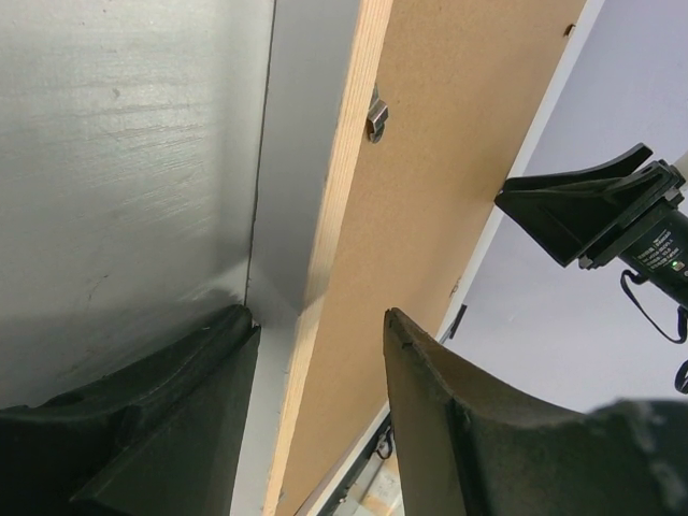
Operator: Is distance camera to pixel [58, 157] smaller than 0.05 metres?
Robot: no
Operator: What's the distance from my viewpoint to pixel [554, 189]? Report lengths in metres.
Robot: approx. 0.395 metres
